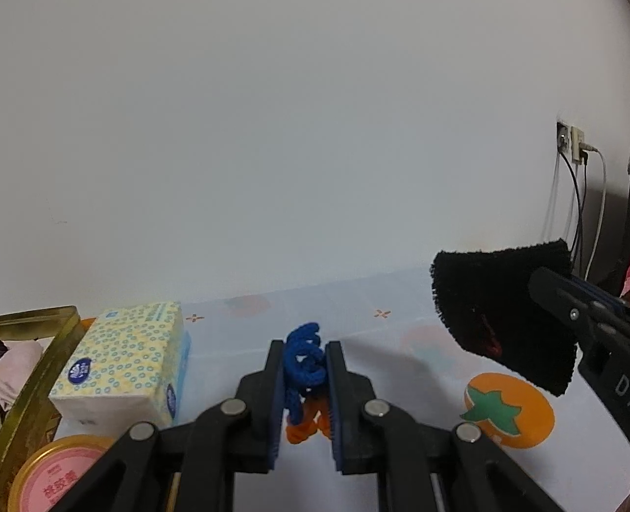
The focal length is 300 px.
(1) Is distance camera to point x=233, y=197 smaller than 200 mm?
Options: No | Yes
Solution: No
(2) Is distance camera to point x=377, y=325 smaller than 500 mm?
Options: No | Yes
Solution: Yes
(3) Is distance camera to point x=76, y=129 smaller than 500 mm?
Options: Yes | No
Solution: Yes
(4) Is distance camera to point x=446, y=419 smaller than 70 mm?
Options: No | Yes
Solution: No
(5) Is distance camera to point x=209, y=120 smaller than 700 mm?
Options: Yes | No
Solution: Yes
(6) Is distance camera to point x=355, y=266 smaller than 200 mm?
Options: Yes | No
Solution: No
